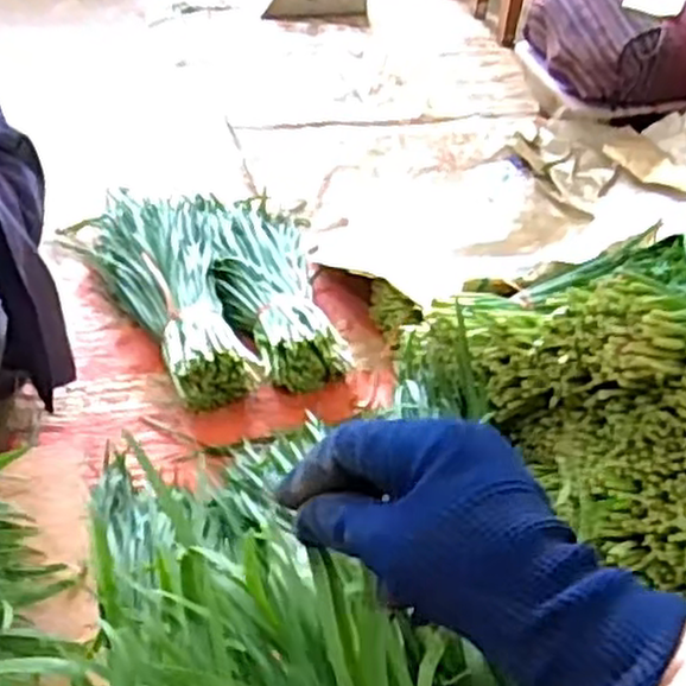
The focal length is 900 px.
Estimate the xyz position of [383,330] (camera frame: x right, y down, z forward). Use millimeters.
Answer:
(60, -18, 1322)

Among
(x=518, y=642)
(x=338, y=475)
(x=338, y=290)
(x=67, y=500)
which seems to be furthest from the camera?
(x=338, y=290)

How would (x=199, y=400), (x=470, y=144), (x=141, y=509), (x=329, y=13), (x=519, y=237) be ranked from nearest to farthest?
(x=141, y=509)
(x=199, y=400)
(x=519, y=237)
(x=470, y=144)
(x=329, y=13)

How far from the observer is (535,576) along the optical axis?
29.4 cm

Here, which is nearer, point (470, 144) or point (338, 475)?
point (338, 475)

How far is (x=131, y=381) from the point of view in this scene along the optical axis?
126.4 centimetres

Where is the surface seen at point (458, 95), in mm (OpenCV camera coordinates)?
(260, -551, 2051)

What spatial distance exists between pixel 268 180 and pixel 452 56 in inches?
29.12

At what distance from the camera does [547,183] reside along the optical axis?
1.63 meters

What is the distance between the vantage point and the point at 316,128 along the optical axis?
1907 millimetres

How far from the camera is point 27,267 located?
36.54 inches

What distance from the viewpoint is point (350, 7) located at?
92.57 inches

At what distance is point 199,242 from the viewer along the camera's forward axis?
4.563 ft

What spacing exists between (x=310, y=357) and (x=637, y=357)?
504mm

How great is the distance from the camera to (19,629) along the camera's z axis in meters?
0.61

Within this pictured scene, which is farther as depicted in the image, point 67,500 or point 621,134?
point 621,134

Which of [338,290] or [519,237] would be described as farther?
[519,237]

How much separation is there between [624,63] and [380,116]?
1.736 feet

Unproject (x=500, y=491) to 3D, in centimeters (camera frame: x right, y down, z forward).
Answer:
(5.6, 5.3, 31.5)

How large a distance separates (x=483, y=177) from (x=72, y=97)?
865mm

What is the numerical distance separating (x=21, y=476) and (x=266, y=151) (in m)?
1.21

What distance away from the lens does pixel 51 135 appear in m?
1.77

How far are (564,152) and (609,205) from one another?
159 millimetres
